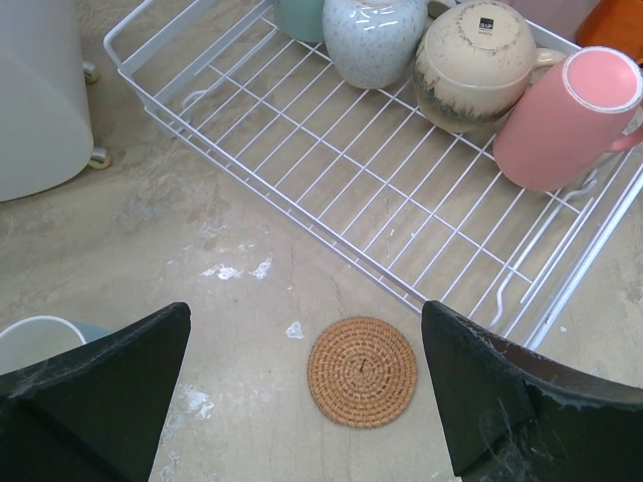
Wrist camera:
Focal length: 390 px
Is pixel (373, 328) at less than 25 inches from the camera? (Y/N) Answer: Y
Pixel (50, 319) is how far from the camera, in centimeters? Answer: 28.1 centimeters
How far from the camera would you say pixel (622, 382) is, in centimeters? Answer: 35.0 centimeters
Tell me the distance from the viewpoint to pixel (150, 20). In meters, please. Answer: 0.504 meters
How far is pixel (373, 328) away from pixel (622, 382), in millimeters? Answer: 230 millimeters
